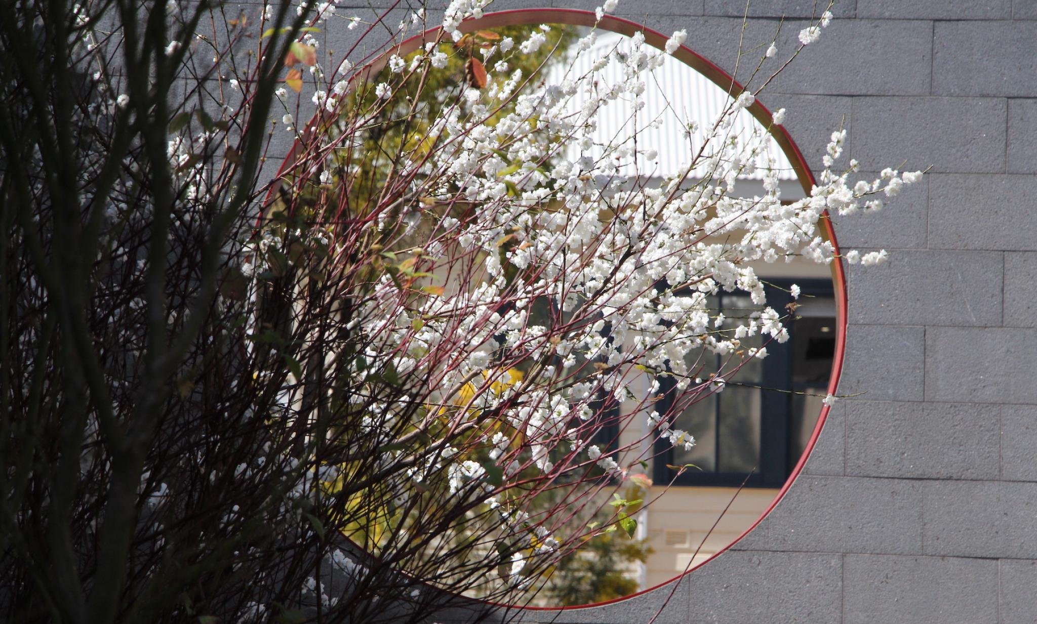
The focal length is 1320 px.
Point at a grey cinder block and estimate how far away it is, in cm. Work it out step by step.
Location: (860, 59)
Edges: (774, 80), (930, 53)
Size in pixels = √((930 − 774)² + (80 − 53)²) = 158 px
Real size ≈ 44.9 cm
Depth = focal length × real size / size in pixels = 1320 × 44.9 / 158 = 375.1 cm
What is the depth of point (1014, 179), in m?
3.74
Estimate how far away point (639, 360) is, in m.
3.28
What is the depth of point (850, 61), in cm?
375.5
